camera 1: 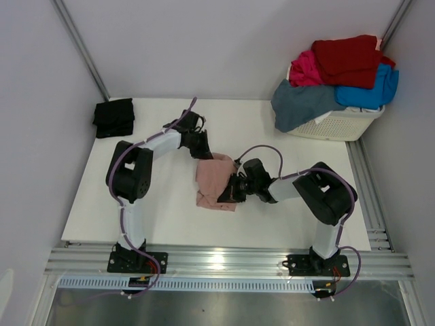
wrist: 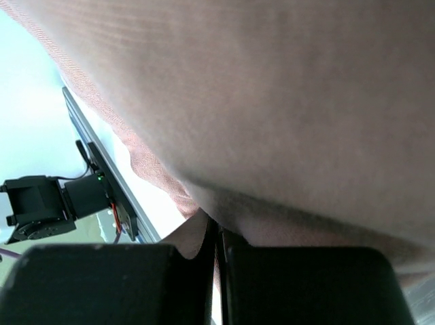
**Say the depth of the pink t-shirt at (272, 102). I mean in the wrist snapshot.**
0.077 metres

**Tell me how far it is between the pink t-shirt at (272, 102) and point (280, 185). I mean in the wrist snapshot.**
0.026 metres

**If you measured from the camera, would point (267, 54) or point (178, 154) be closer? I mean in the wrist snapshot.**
Point (267, 54)

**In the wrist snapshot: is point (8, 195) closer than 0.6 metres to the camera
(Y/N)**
Y

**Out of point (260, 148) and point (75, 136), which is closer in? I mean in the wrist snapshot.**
Point (260, 148)

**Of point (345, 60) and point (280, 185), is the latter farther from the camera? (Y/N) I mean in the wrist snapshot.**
Y

